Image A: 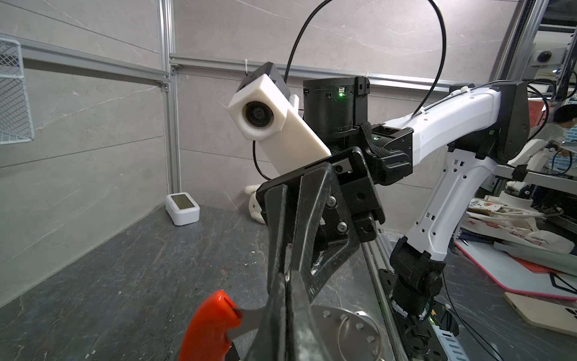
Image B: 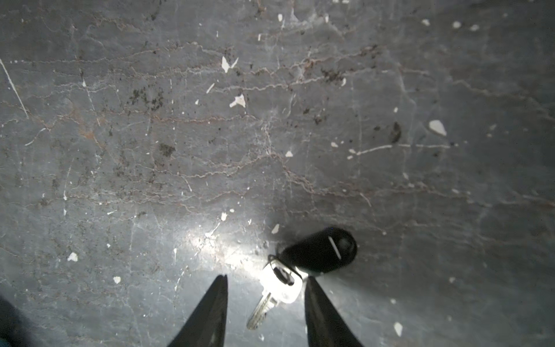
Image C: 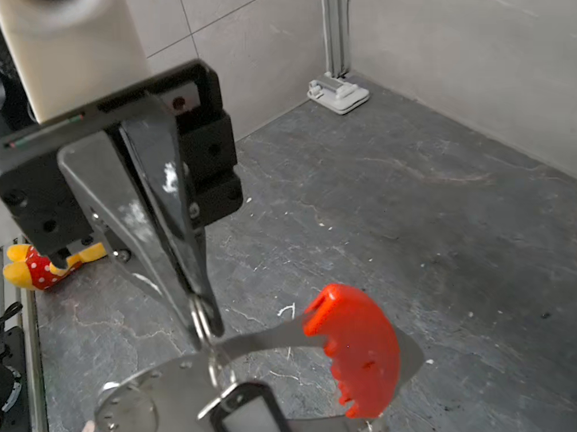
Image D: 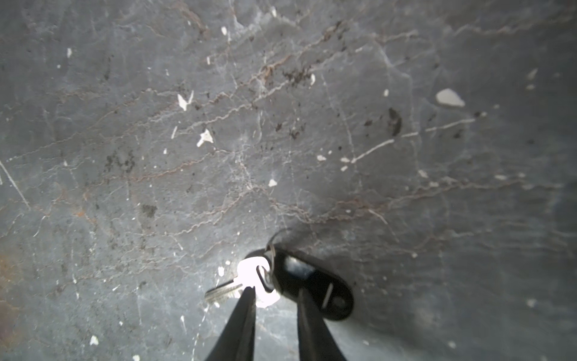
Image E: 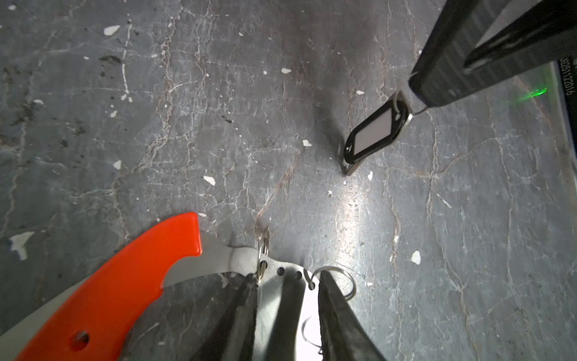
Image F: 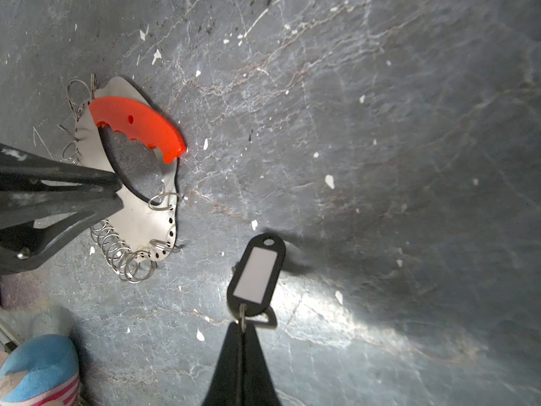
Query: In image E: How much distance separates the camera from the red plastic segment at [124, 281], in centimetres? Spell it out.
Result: nine centimetres
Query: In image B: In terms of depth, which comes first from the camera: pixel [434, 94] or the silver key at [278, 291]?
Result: pixel [434, 94]
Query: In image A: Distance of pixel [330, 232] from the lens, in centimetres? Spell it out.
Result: fifteen centimetres
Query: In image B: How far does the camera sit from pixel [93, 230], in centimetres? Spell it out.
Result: seventeen centimetres
